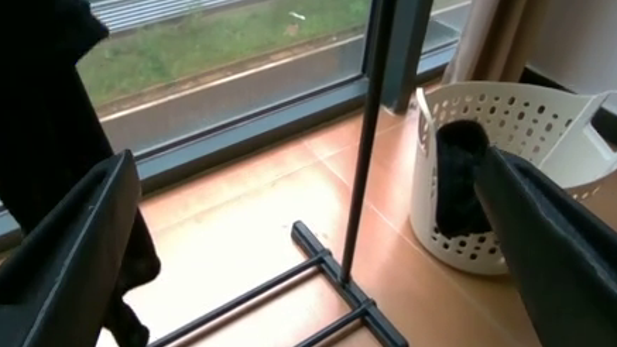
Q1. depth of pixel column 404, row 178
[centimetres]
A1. About 136.1 centimeters from the camera.

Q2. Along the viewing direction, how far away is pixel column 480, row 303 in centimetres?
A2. 105.1 centimeters from the camera.

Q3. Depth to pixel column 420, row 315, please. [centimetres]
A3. Somewhere near 101.9 centimeters.

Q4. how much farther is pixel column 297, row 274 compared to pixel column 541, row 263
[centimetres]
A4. Something like 89.5 centimeters.

